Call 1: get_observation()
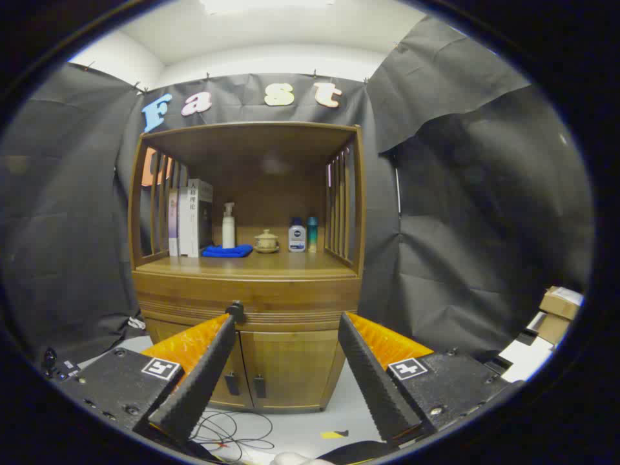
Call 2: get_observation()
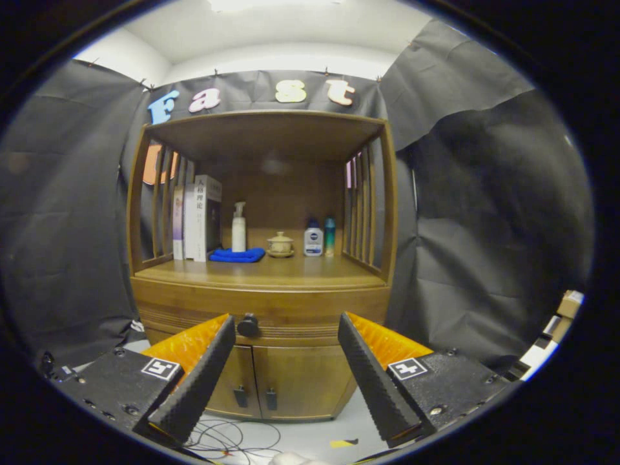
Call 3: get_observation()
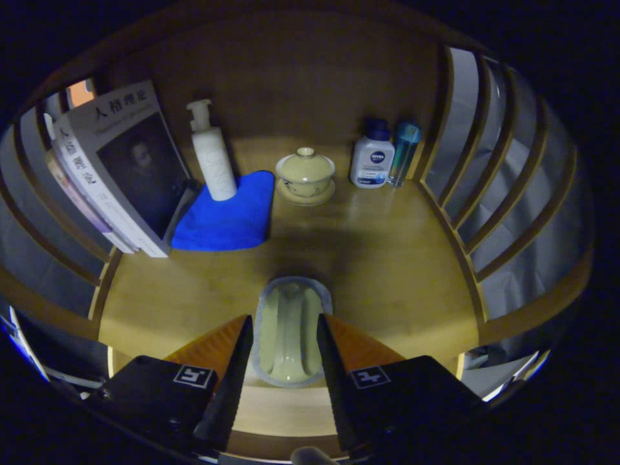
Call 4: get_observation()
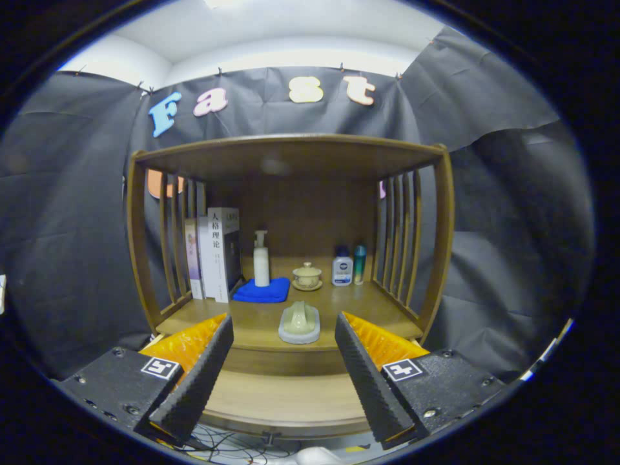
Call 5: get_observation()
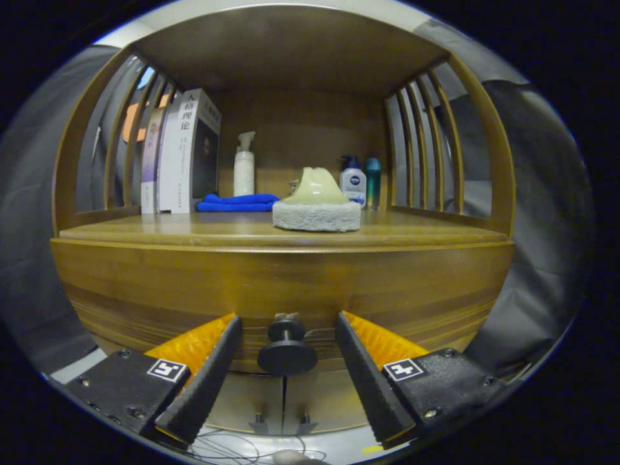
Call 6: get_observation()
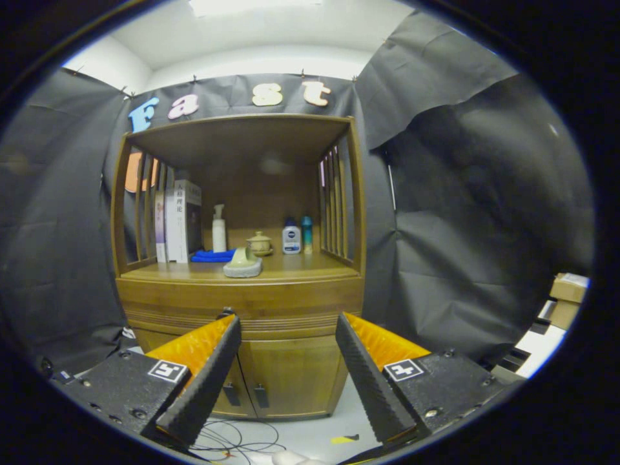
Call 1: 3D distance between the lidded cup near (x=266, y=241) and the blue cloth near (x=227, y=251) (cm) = 13.8
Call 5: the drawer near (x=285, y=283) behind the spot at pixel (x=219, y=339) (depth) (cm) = 3.4
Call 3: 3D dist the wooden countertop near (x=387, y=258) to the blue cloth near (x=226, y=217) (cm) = 21.4
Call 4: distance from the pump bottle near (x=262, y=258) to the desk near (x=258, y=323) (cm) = 24.7
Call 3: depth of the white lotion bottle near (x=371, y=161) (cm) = 28.3
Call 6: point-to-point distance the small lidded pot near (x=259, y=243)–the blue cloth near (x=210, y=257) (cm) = 16.4
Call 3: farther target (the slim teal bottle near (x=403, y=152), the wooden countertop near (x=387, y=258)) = slim teal bottle
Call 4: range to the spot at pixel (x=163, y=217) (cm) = 37.0
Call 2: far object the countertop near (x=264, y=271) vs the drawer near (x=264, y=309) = countertop
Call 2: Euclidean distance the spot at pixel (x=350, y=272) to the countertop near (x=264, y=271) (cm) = 20.5
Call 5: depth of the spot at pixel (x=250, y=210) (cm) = 31.9
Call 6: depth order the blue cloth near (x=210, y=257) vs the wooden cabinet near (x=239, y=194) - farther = wooden cabinet
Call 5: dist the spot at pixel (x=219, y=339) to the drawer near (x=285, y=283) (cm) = 6.0
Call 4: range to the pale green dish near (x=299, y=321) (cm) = 33.0
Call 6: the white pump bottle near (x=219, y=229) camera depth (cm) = 64.9
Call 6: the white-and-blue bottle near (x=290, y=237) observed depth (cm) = 69.9
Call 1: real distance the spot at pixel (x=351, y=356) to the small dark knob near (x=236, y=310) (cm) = 32.6
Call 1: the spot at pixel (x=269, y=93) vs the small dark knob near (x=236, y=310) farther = spot at pixel (x=269, y=93)
